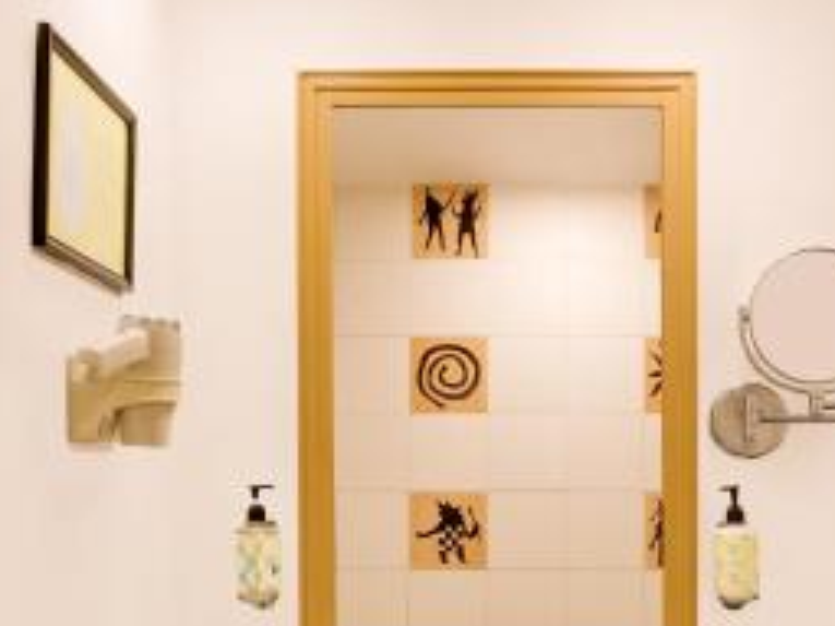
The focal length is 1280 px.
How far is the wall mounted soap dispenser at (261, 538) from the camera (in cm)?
205.1
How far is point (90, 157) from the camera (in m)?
1.643
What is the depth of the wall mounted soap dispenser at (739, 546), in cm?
205.9
